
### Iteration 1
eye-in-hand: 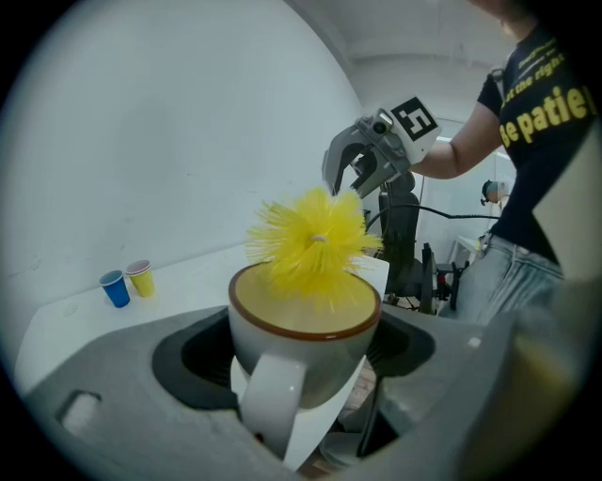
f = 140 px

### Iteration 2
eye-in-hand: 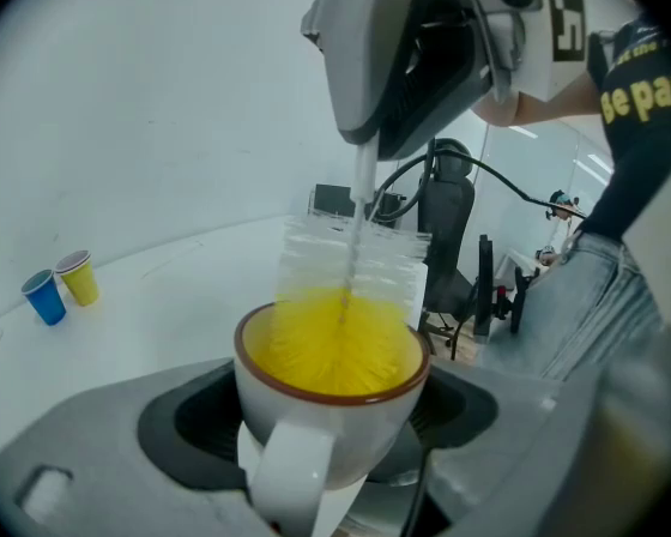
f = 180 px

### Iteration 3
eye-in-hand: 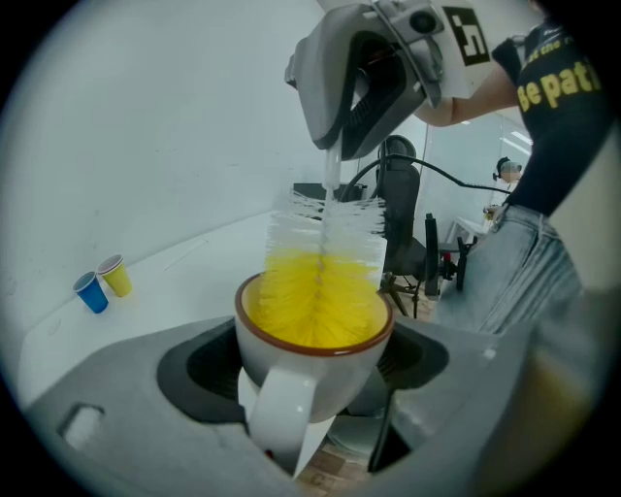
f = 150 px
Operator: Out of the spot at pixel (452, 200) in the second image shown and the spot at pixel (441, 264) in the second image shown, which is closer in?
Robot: the spot at pixel (452, 200) in the second image shown
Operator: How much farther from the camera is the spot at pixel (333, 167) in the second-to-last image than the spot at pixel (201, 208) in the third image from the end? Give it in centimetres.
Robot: 50.8 cm
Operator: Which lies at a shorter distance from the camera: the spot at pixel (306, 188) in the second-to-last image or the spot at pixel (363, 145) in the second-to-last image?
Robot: the spot at pixel (363, 145) in the second-to-last image
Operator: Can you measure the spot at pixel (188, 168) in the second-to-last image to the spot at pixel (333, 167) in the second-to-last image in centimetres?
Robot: about 79.2 cm
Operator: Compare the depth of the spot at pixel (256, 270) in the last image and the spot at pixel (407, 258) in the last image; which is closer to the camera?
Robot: the spot at pixel (256, 270) in the last image
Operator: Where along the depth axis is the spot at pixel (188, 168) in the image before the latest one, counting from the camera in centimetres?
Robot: about 36.7 cm
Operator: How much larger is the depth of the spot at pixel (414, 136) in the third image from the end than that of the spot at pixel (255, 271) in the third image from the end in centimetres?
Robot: about 4.5 cm
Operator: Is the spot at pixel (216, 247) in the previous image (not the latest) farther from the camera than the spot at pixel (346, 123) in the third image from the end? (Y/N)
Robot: N
